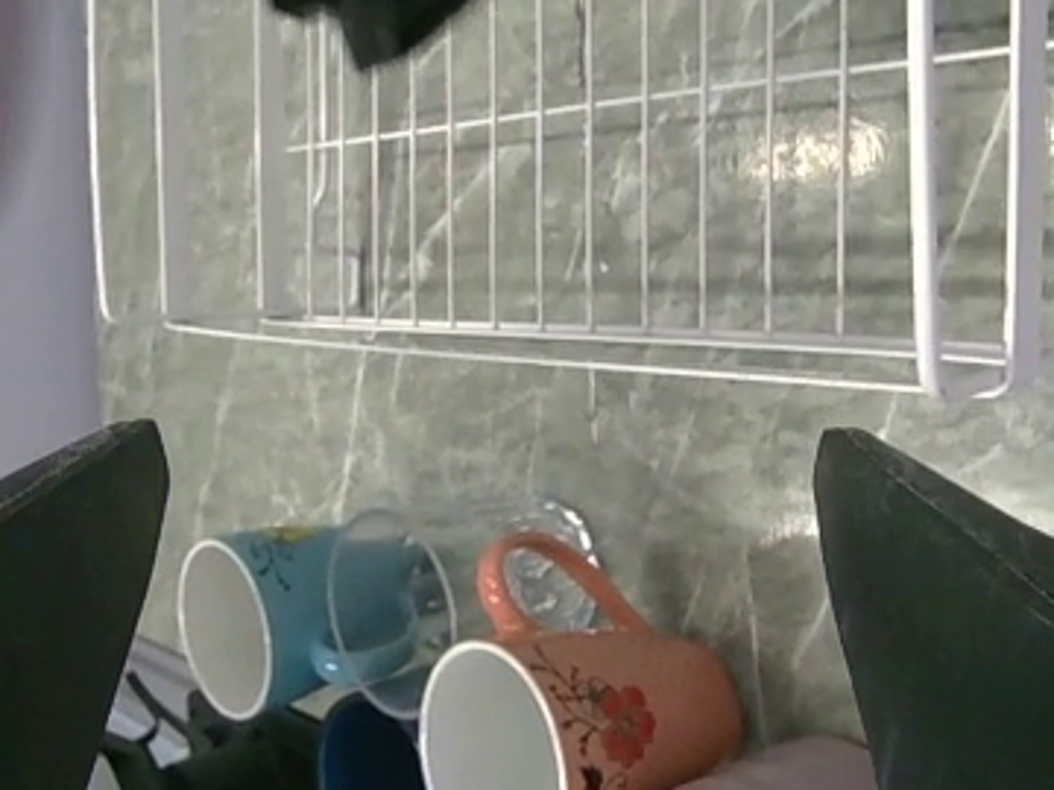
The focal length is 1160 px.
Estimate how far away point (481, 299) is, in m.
0.540
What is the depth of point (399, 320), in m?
0.587
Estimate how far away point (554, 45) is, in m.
0.498
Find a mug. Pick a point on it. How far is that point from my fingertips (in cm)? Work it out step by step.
Where the fingertips would meet: pixel (481, 453), depth ≈ 14.9 cm
Mug: pixel (554, 732), depth ≈ 36.5 cm
Ahead = object depth − fingertip depth = 36.5 − 14.9 = 21.6 cm
Right of the fingertips ≈ 1.6 cm
Down from the fingertips ≈ 11.6 cm
Distance = √(ahead² + right² + down²) = √(21.6² + 1.6² + 11.6²) = 24.6 cm
